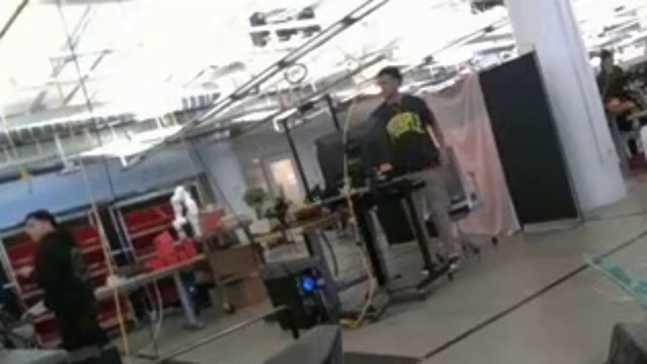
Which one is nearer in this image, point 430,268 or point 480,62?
point 430,268

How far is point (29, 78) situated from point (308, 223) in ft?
7.584

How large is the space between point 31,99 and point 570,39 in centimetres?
412.0

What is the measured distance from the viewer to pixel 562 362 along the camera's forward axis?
2.799m

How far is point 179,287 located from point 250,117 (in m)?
1.501

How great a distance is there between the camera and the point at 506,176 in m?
5.548

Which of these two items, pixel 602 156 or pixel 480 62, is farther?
pixel 480 62

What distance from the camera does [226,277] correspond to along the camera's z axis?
5244 mm

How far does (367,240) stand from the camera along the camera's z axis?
5133mm

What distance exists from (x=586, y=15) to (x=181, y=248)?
3703mm

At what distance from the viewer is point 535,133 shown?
17.349 feet

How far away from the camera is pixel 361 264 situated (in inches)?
209.18

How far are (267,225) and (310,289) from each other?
2.428 ft

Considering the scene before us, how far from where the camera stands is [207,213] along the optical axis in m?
5.300

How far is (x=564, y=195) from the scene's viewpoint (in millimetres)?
5170

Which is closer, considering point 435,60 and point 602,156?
point 602,156

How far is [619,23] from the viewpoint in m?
5.017

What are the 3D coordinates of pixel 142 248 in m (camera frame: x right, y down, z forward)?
(-1.370, 0.529, 5.254)

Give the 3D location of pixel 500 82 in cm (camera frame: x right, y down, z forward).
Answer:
(151.4, -83.7, 547.5)

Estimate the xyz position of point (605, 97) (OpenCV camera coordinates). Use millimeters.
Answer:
(2256, -683, 5035)

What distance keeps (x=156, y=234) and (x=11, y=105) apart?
1.395 metres
